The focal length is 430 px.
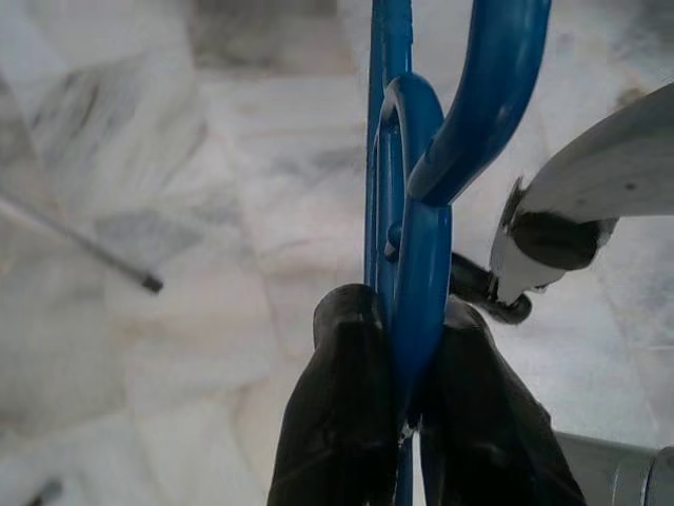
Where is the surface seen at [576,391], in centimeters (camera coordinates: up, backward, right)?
(-24.9, -78.4, 42.6)

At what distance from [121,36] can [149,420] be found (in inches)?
30.18

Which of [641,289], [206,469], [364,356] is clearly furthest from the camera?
[641,289]

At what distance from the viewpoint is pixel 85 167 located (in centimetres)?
82.6

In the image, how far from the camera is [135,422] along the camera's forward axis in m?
0.716

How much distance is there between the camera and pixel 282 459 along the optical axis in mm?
62

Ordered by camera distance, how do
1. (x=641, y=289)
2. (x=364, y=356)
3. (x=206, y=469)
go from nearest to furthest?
(x=364, y=356)
(x=206, y=469)
(x=641, y=289)

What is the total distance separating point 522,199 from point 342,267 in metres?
0.407

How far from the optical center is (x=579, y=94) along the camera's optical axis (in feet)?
3.030

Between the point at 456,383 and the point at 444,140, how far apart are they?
35mm

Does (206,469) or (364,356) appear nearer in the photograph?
(364,356)

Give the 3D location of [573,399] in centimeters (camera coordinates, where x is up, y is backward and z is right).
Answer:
(-26.2, -78.2, 41.9)

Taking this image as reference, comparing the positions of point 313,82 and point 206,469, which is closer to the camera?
point 206,469

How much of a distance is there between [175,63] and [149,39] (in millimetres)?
82

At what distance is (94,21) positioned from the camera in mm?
889

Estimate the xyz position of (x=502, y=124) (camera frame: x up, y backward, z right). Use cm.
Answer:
(1.8, -5.7, 2.1)

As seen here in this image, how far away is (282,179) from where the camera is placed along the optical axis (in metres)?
0.814

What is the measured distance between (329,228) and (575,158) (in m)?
0.508

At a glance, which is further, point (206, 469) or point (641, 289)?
point (641, 289)

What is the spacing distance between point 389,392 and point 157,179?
0.851 m

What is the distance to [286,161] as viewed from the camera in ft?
2.703

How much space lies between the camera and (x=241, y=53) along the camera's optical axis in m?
0.879

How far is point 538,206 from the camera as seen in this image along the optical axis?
0.393m
